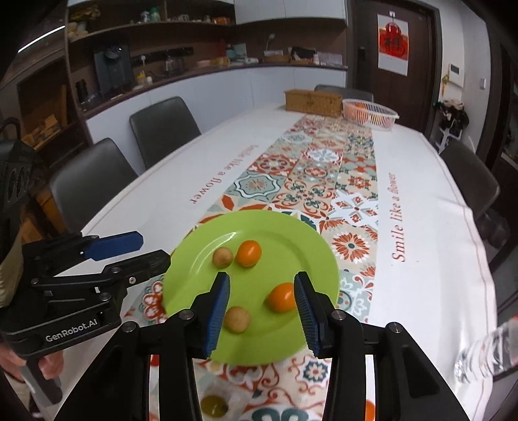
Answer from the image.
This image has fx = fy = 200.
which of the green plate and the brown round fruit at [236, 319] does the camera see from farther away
green plate

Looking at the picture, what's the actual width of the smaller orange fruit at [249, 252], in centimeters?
2.9

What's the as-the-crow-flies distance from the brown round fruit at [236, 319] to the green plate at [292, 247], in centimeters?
12.3

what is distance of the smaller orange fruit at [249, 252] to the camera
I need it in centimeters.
24.4

